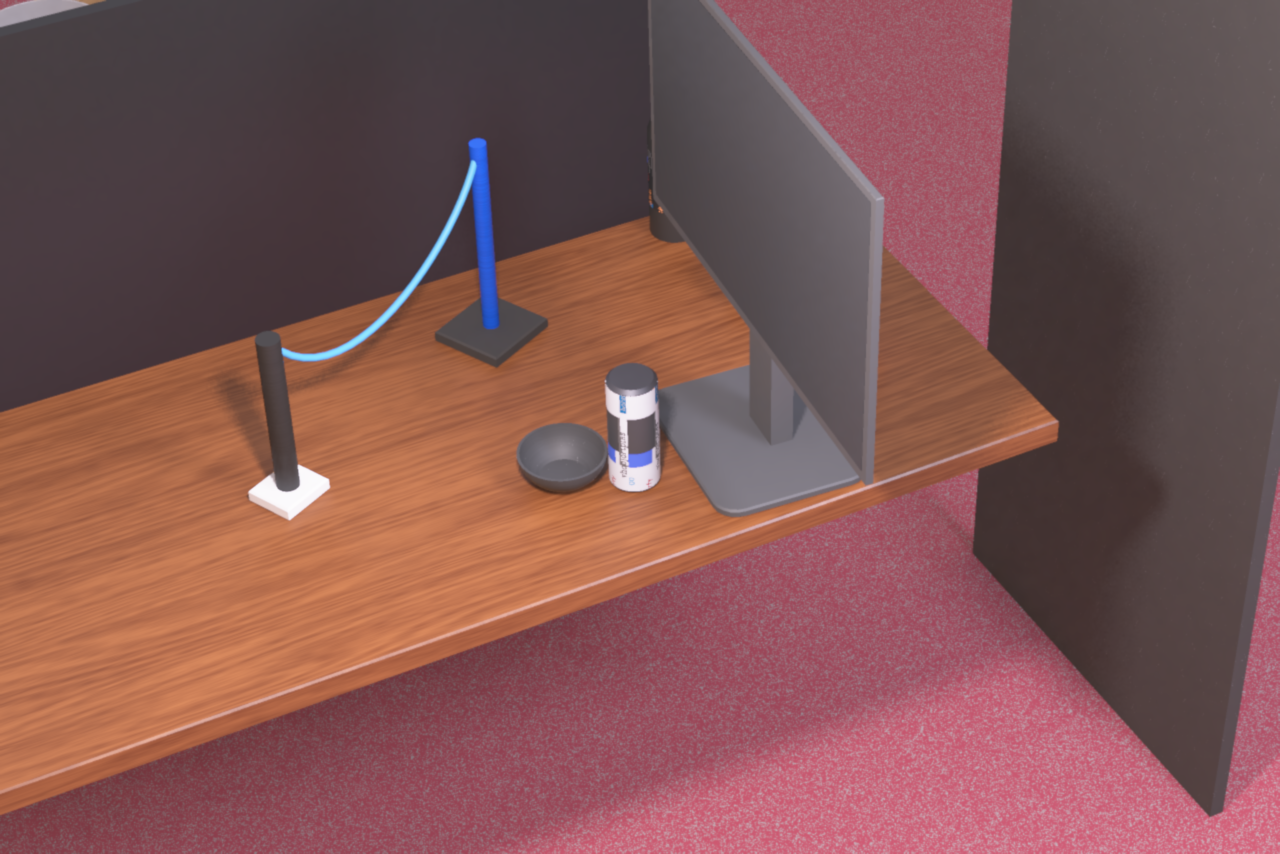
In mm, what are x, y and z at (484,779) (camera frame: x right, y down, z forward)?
(-202, 458, 3454)

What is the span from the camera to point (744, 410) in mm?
2821

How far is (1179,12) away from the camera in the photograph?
288.8cm

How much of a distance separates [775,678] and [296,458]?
1067 mm

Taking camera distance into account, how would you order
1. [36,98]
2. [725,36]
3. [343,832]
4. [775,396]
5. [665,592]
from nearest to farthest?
[725,36] < [775,396] < [36,98] < [343,832] < [665,592]

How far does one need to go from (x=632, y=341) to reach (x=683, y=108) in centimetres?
31.8

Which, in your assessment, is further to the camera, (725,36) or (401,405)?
(401,405)

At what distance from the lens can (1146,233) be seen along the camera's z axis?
3.09 metres

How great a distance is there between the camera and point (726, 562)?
12.362ft

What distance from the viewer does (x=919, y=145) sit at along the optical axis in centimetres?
458.6

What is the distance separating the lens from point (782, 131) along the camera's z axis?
8.130ft

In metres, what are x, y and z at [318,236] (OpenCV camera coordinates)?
(-0.395, -0.234, 3.268)

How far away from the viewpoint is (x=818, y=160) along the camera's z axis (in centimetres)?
241.2

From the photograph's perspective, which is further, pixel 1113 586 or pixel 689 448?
pixel 1113 586

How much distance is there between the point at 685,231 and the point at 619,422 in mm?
259

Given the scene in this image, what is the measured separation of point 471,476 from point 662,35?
49.6cm

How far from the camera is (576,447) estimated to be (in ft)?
9.11
